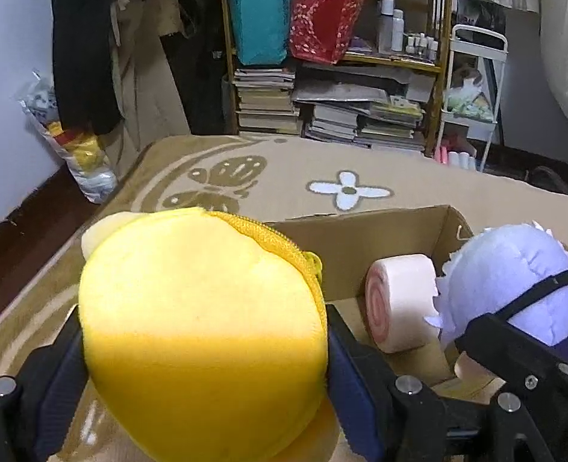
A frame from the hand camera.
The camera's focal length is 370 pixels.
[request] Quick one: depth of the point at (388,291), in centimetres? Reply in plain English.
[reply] In this image, the depth of the point at (388,291) is roughly 29.3 centimetres.
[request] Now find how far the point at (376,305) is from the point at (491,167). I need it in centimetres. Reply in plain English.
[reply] Straight-line distance, the point at (491,167) to the point at (376,305): 129.6 centimetres.
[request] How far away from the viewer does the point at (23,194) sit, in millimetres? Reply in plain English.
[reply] Along the camera's viewing axis, the point at (23,194) is 1013 millimetres out.
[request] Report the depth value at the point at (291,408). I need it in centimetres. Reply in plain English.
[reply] The point at (291,408) lies at roughly 9.7 centimetres from the camera.
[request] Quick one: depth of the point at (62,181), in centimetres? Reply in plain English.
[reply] The point at (62,181) sits 115.7 centimetres from the camera.
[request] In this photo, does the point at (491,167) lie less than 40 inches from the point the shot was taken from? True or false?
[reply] False.
